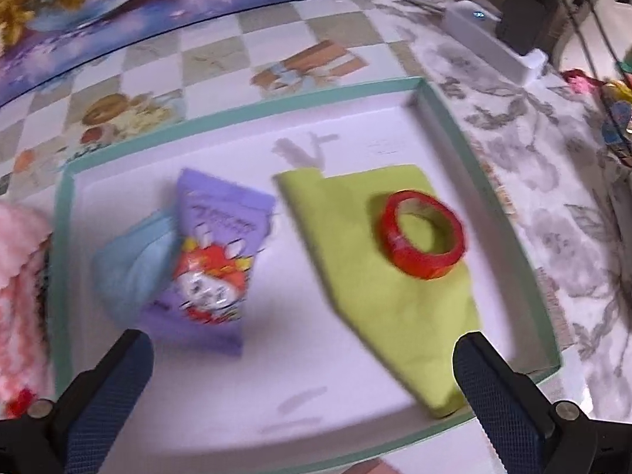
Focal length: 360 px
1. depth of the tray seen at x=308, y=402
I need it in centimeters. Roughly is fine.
19 centimeters.
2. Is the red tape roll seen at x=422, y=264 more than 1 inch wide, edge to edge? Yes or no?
Yes.
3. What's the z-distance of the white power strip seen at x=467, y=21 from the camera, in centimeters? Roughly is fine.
30 centimeters.
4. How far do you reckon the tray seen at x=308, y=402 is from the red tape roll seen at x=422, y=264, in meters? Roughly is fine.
0.10 meters.
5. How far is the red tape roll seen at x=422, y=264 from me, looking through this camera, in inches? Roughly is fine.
8 inches.
